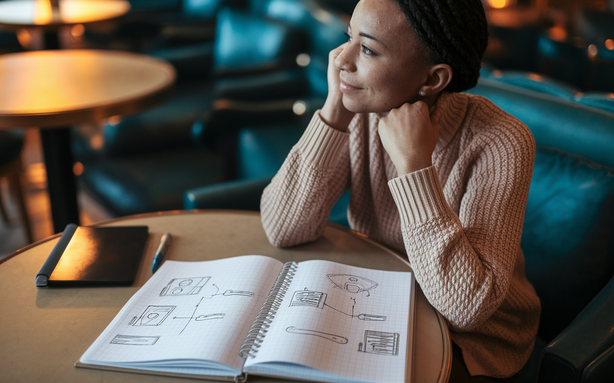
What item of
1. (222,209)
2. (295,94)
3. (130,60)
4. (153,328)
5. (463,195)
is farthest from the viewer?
(295,94)

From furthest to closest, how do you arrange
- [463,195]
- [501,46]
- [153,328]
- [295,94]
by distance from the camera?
1. [501,46]
2. [295,94]
3. [463,195]
4. [153,328]

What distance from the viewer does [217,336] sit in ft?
2.13

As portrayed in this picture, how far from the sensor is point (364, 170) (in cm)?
107

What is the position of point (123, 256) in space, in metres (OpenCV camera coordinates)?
(-0.33, 0.12, 0.89)

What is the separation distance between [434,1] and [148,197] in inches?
58.1

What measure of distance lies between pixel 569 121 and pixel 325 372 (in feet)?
2.89

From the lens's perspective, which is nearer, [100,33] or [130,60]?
[130,60]

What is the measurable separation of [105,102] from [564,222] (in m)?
1.29

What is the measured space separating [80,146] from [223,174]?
875mm

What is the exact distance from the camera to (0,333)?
70 cm

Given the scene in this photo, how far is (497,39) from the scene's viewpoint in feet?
10.4

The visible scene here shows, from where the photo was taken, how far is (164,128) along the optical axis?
248 centimetres

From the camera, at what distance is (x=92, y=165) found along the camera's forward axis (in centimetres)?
221

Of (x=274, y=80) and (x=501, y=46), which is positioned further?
(x=501, y=46)

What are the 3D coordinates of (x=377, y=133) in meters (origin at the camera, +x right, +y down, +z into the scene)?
(0.15, -0.12, 1.03)

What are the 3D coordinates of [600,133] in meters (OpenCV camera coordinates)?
(0.64, -0.13, 1.09)

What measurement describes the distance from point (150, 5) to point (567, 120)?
4330mm

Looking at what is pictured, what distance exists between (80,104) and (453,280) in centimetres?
121

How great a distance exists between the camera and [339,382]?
23.6 inches

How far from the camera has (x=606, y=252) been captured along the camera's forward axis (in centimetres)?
103

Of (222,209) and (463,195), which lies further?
(222,209)

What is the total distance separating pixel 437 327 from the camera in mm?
752
